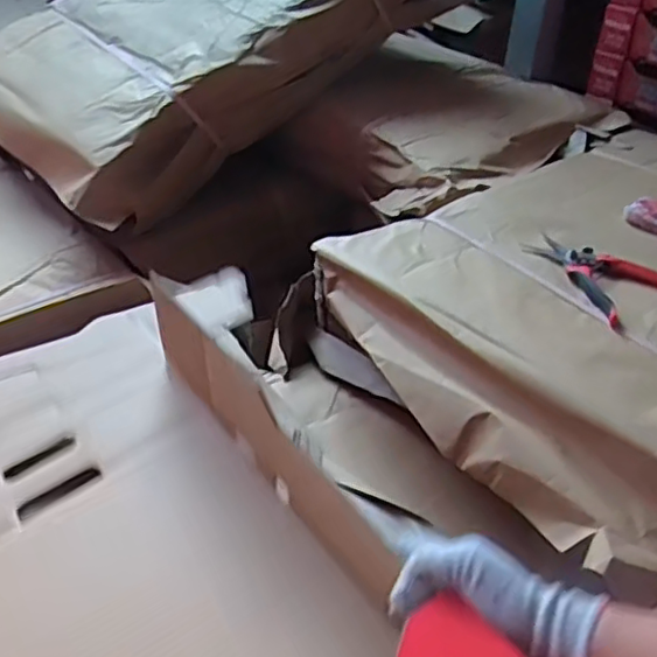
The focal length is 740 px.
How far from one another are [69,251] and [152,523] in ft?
1.78

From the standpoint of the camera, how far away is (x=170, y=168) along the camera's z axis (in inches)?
42.14

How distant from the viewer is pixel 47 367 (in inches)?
32.01

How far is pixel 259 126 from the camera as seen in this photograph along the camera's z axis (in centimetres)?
114.7

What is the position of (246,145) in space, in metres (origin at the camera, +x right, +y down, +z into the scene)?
(-0.127, -0.286, 1.151)

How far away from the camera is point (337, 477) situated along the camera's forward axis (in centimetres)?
76.4

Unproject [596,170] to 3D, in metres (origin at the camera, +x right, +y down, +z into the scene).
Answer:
(0.390, -0.229, 1.042)

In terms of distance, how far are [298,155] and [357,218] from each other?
0.470 feet

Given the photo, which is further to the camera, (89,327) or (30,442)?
(89,327)

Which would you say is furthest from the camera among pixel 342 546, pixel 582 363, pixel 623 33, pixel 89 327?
pixel 623 33

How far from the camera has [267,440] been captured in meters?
0.59

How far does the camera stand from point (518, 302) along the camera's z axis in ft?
2.50

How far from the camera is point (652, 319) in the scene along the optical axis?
2.479 ft

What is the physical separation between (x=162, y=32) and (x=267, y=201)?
0.31 meters

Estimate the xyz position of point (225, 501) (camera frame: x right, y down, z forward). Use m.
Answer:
(-0.082, 0.139, 0.619)

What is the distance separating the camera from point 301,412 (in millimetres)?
838

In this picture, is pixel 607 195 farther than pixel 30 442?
Yes

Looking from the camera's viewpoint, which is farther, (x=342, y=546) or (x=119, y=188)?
(x=119, y=188)

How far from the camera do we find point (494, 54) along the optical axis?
1713 millimetres

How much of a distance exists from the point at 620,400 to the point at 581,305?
15.9 centimetres

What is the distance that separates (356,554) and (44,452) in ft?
1.00

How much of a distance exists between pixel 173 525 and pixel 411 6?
993 mm

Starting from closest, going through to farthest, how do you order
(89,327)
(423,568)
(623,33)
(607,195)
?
1. (423,568)
2. (89,327)
3. (607,195)
4. (623,33)
